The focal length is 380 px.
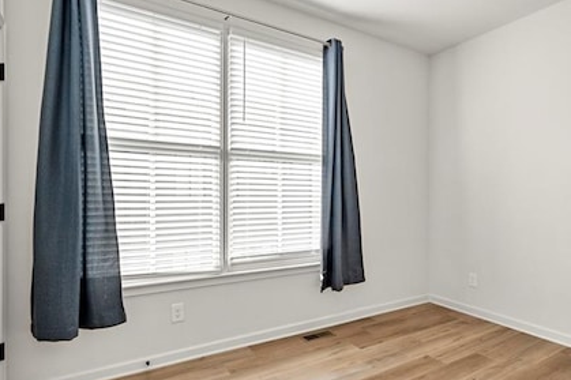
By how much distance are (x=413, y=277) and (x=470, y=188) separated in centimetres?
109

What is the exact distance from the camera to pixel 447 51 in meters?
3.76

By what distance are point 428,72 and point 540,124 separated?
1424mm

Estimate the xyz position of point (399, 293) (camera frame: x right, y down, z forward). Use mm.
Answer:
(1181, 1062, 3730)

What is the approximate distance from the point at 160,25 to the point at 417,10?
1.97 metres

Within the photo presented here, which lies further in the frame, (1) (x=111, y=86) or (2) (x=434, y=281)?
(2) (x=434, y=281)

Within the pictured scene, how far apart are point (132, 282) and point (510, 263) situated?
117 inches

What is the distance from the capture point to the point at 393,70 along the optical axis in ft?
12.2

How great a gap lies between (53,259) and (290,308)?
5.47ft

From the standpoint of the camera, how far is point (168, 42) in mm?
2716

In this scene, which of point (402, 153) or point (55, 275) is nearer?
point (55, 275)

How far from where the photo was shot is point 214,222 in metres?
2.85

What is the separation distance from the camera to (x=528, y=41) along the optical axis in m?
2.98

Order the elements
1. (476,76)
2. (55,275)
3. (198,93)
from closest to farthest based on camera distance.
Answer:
(55,275) < (198,93) < (476,76)

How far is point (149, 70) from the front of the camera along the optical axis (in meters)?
2.65

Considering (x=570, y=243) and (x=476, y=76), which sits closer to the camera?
(x=570, y=243)

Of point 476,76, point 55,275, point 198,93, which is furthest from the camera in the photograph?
point 476,76

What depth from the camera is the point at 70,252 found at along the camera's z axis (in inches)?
90.3

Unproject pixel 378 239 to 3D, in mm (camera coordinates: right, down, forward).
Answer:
(923, 484, 3628)

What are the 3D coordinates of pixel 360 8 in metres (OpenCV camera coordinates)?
(0.63, -1.49, 3.13)

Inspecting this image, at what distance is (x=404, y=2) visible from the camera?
116 inches

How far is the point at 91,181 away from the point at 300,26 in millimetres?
1975

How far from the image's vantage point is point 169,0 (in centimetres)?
271
